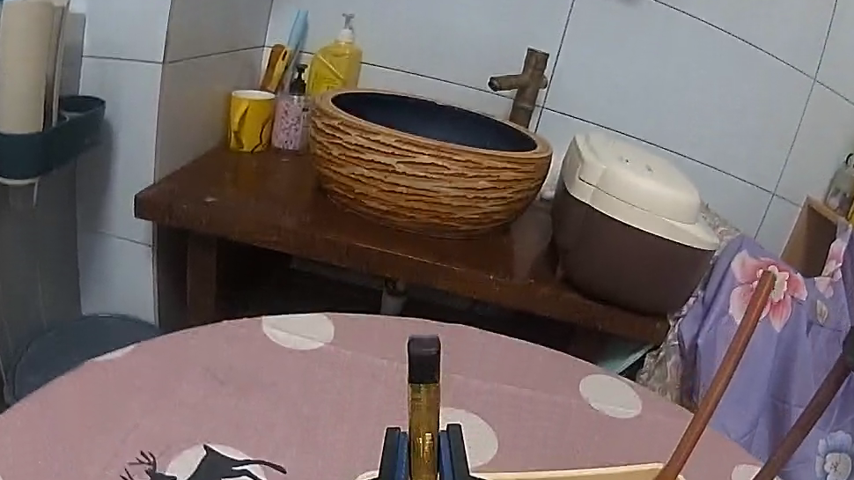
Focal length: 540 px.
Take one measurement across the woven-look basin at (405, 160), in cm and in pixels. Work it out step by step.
Physical size ≈ 33.9 cm
Opposite edges: (310, 138), (535, 194)
Size in pixels = √((535 - 310)² + (194 - 138)²) = 232 px
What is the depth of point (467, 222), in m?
0.757
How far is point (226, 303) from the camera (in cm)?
82.8
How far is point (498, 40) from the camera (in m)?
0.986
